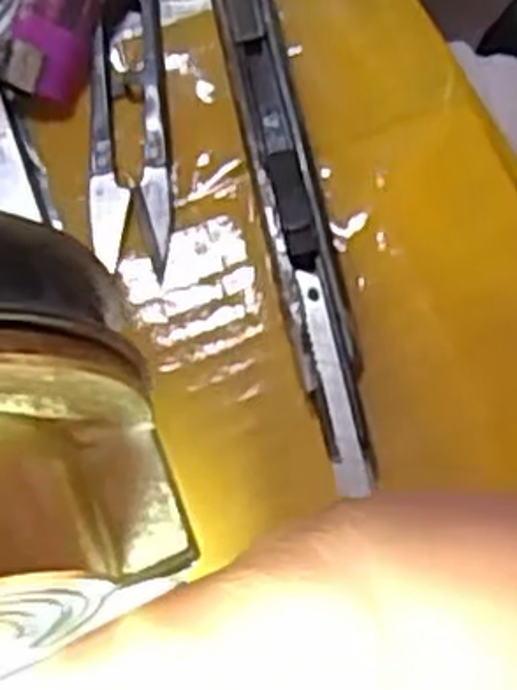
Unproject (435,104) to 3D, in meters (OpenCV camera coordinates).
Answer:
(0.050, -0.068, 0.310)

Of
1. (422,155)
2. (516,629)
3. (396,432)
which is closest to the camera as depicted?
(516,629)

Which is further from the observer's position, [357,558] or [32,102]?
[32,102]

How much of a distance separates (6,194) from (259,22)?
9.0 centimetres

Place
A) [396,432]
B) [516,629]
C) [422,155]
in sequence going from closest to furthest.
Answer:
[516,629], [396,432], [422,155]

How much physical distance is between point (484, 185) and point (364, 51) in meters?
0.055

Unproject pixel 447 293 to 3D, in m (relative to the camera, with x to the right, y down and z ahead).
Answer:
(0.050, -0.014, 0.291)

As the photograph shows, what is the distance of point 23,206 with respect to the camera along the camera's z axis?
11.91 inches

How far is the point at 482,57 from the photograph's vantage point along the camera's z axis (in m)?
0.456

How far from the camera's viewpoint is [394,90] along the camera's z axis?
12.35 inches

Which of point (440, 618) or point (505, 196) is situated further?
point (505, 196)

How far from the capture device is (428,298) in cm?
29.0

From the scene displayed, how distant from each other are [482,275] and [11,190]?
0.130 meters

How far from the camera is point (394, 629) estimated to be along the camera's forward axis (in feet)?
0.447

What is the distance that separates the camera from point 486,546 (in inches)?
5.45

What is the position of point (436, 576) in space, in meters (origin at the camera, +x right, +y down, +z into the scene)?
(0.021, 0.028, 0.137)

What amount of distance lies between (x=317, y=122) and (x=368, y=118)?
1.5 centimetres

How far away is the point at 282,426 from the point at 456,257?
0.065 metres

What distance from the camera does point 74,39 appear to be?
0.321 metres

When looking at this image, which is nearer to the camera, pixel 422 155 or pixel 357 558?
pixel 357 558

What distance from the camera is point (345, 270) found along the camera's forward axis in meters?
0.293

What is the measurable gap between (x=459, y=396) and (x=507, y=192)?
62mm

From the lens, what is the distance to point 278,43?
315mm
